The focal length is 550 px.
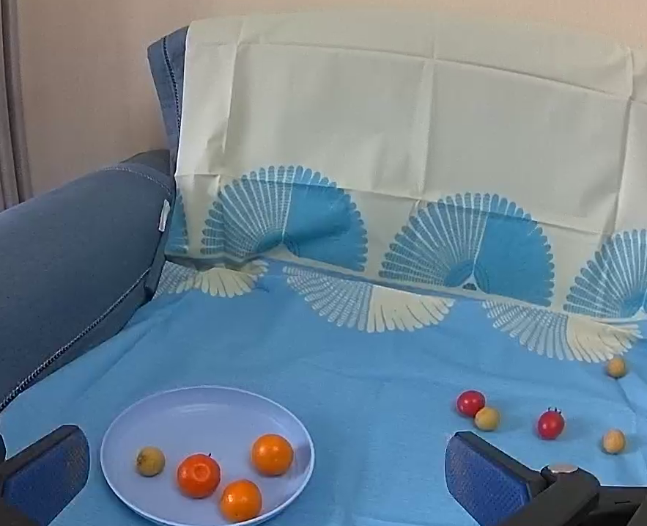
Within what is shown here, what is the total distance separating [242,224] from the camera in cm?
82.1

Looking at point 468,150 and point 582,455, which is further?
point 468,150

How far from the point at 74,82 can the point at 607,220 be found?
1031 mm

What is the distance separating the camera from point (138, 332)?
638 mm

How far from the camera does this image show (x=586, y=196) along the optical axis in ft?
2.464

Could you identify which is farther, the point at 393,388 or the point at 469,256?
the point at 469,256

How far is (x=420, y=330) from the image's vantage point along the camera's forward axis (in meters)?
0.720

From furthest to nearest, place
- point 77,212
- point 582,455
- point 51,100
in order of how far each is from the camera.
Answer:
point 51,100
point 77,212
point 582,455

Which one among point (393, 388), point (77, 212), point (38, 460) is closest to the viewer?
point (38, 460)

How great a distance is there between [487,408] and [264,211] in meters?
0.437

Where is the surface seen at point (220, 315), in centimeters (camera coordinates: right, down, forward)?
(-13.8, 6.9, 72.5)

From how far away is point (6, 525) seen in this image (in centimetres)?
6.2

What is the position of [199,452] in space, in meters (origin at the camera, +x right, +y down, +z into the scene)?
(-0.113, 0.175, 0.478)

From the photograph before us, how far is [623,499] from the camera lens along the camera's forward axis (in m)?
0.080

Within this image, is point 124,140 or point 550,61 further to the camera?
point 124,140

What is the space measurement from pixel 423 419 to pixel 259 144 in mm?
469

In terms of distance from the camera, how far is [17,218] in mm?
601

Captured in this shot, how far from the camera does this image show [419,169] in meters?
0.782

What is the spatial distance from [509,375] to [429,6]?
582 mm

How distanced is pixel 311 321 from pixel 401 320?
123mm

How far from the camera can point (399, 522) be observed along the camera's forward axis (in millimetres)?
421

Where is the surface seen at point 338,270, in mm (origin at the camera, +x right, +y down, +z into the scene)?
(22, 11, 825)

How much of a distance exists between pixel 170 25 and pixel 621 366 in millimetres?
939
